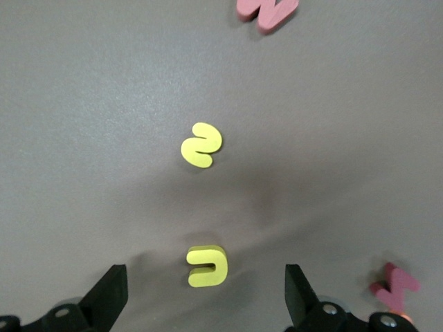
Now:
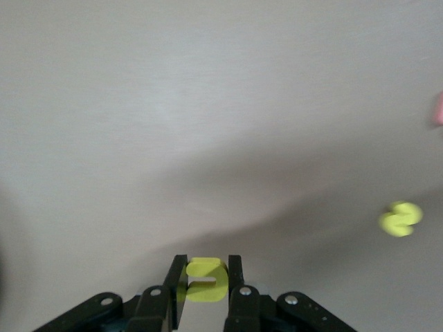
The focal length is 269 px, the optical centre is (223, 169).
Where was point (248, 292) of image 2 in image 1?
on the gripper
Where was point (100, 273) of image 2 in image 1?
out of view
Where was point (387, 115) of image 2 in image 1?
[173, 13]
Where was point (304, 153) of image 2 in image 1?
[69, 64]
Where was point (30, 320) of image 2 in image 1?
out of view
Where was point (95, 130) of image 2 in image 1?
out of view
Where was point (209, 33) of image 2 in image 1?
out of view
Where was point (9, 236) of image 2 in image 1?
out of view
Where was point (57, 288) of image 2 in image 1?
out of view
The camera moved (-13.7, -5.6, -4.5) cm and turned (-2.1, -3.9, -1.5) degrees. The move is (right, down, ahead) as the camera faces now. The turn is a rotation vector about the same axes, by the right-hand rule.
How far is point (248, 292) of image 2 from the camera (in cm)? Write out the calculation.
Same point in image 1: it moves with the camera, so can't triangulate
Depth by eye ≈ 11.6 cm
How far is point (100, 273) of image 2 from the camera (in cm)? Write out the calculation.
Same point in image 1: out of view, so can't triangulate
Depth by eye ≈ 21.8 cm
